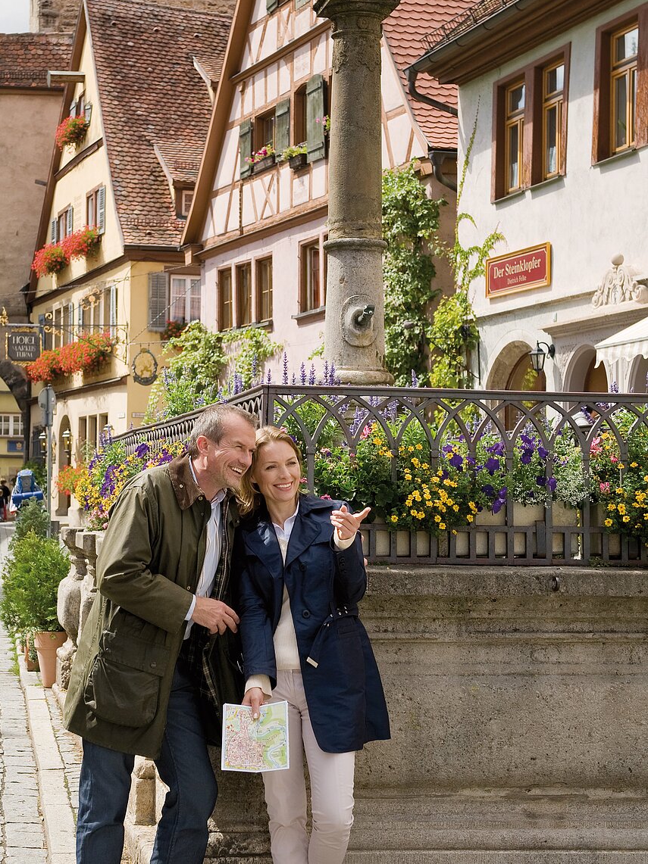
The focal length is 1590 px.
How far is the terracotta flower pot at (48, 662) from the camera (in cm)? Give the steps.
Edge pixels: (50, 631), (51, 687)
Physical size ≈ 40.0 cm
Apparent size = √((51 - 50)² + (687 - 631)²) = 56 px
Depth = focal length · physical size / apparent size = 1590 · 40.0 / 56 = 1135.7 cm
